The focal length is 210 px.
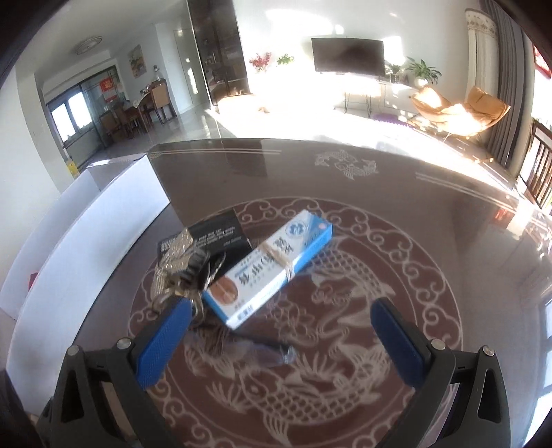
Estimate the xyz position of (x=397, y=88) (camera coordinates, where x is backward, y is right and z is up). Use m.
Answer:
(-1.751, 1.398, 1.738)

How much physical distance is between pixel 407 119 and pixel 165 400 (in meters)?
2.619

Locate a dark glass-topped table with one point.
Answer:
[431,214]

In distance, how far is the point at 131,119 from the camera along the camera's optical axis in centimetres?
328.9

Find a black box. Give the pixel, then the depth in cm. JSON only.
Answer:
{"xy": [220, 234], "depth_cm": 20.9}

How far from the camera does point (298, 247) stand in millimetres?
200

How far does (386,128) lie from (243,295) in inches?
94.73

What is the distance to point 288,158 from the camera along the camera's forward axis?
0.370 m

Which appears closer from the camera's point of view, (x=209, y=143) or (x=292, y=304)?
(x=292, y=304)

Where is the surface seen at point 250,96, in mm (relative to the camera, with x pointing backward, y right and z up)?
(-2450, -393, 1919)

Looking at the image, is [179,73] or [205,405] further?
[179,73]

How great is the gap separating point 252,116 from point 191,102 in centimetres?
238.6

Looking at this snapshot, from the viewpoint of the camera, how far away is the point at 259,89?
8.551ft

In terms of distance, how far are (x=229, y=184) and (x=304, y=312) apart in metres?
0.244

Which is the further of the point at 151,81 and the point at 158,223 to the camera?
the point at 151,81

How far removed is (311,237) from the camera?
20.7 centimetres

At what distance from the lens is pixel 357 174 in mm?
312

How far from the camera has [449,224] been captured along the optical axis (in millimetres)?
218

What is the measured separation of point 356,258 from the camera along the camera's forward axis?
0.688 feet
